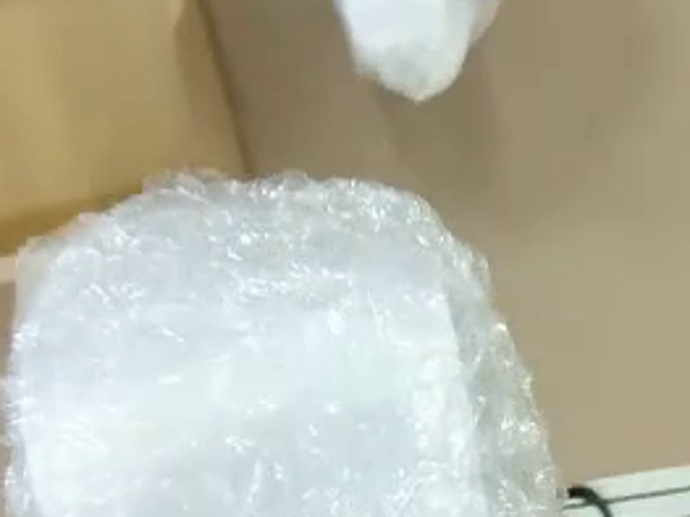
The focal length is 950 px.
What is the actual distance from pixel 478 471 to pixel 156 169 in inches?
20.18

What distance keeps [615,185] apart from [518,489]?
0.48 metres

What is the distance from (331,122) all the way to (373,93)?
30 millimetres

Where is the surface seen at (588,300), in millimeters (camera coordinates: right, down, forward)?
(150, 24, 578)

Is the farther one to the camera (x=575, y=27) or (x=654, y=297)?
(x=654, y=297)

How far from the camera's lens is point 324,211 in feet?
0.33

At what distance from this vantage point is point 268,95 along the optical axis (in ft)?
1.84

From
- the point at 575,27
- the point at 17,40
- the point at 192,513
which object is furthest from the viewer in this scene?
the point at 17,40

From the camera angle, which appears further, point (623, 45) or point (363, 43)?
point (623, 45)

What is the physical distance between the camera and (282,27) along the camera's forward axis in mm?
547

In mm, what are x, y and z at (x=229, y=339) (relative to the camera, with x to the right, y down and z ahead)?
(-11, 7, 89)

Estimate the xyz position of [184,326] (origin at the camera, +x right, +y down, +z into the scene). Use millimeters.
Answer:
(-15, 6, 90)

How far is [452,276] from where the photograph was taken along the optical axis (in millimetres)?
94

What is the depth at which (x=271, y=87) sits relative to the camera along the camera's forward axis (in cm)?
55.8

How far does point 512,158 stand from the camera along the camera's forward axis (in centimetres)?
55.6

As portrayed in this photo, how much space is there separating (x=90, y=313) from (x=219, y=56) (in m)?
0.48

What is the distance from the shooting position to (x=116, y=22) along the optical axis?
55.3cm

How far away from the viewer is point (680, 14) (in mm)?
515

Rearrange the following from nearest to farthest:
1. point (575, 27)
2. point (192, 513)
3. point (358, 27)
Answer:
point (192, 513), point (358, 27), point (575, 27)

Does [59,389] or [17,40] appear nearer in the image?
[59,389]

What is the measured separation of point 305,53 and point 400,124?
0.225 ft

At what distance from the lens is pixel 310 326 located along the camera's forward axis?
89 millimetres
